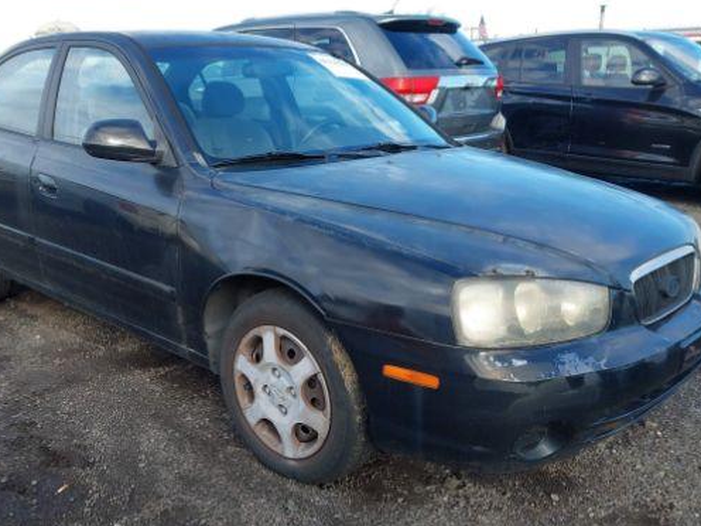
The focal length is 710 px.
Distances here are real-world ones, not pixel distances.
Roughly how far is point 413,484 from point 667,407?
1.28 meters

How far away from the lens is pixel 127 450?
2.78 meters

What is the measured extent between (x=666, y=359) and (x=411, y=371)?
811 millimetres

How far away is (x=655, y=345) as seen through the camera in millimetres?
2223

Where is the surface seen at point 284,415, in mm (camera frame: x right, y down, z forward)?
(-234, 541, 2515)

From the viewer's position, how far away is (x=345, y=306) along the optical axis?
86.7 inches

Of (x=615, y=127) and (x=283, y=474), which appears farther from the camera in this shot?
(x=615, y=127)

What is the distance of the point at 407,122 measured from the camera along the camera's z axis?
3602 mm

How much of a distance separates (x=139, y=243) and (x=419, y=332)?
4.49ft

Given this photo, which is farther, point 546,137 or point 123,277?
point 546,137

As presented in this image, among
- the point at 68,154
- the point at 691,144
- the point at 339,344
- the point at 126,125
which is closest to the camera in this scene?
the point at 339,344

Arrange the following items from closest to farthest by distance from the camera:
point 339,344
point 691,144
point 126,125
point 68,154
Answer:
point 339,344
point 126,125
point 68,154
point 691,144

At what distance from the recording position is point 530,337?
207cm

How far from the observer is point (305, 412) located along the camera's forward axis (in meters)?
2.44

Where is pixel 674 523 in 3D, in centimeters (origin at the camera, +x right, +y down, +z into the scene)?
(106, 85, 235)

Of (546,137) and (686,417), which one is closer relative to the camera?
(686,417)

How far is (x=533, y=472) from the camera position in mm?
2621

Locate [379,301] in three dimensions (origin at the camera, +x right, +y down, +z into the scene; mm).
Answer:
(86, 117, 2140)

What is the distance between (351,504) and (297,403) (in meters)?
0.39

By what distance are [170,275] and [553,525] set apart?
1663 millimetres

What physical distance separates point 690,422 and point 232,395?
6.19 feet

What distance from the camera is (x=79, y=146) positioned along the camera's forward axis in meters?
3.26

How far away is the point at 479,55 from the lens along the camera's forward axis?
21.8 ft
